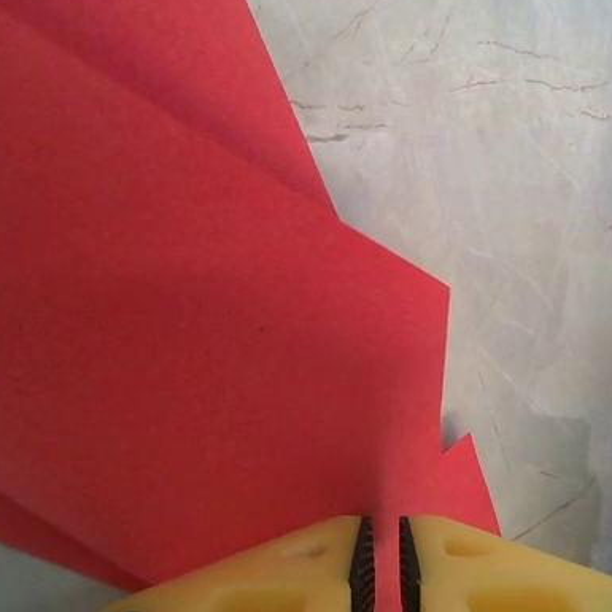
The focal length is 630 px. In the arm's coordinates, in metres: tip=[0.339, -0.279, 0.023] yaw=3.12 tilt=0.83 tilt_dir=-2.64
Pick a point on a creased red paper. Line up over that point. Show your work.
Creased red paper: pixel (118, 293)
Going straight down, the gripper lands at: (383, 546)
Offset right in the picture ≈ -0.038 m
Offset up in the picture ≈ 0.039 m
Picture right, in the arm's axes = (cos(yaw), sin(yaw)) = (cos(3.12), sin(3.12)) = (-1.000, 0.022)
Picture up, in the arm's axes = (-sin(yaw), cos(yaw)) = (-0.022, -1.000)
Move = offset right · picture right + offset up · picture up = -0.038 · (-1.000, 0.022) + 0.039 · (-0.022, -1.000) = (0.037, -0.040) m
Target = tip + move = (0.339, -0.279) + (0.037, -0.040) = (0.376, -0.319) m
Length of the move = √(0.037² + (-0.040)²) = 0.054 m
Lined up to begin with (within 0.02 m)? 0.054 ≥ 0.02, so no
